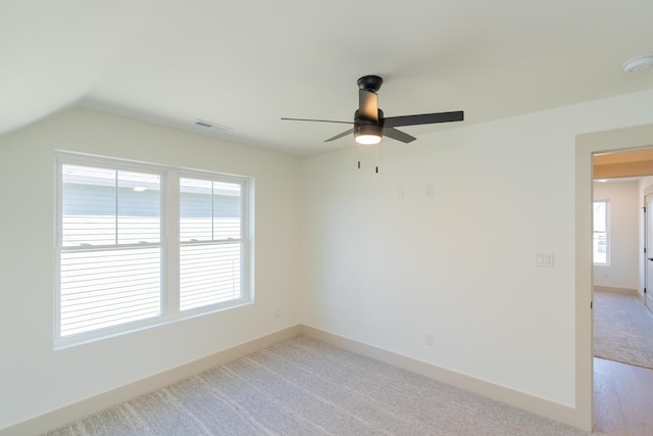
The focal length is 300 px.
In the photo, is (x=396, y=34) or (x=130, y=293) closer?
(x=396, y=34)

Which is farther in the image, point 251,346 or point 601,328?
point 601,328

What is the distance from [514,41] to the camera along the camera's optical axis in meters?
1.61

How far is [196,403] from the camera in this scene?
2.71 m

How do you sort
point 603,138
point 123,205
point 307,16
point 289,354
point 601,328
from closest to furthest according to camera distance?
1. point 307,16
2. point 603,138
3. point 123,205
4. point 289,354
5. point 601,328

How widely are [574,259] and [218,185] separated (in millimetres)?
3650

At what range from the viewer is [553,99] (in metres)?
2.38

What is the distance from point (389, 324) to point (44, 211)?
135 inches

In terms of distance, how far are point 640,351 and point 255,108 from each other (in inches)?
210

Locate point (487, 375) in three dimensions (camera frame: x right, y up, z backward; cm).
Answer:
(153, -149, -287)

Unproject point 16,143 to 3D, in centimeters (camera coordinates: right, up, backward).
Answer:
(-231, 56, -225)

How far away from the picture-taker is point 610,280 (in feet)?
22.4

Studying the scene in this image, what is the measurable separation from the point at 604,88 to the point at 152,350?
4.41m

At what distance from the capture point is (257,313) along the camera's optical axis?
155 inches

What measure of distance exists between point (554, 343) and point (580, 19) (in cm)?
239

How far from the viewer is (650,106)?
221 cm

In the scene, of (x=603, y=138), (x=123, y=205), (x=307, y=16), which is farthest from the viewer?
(x=123, y=205)

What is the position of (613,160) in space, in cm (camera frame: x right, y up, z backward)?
(386, 77, -405)

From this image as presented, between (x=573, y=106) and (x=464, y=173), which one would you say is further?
(x=464, y=173)

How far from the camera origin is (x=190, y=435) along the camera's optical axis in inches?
91.0

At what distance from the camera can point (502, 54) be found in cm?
175

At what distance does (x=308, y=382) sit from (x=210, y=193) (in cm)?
237

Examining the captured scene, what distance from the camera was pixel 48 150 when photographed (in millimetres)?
2395
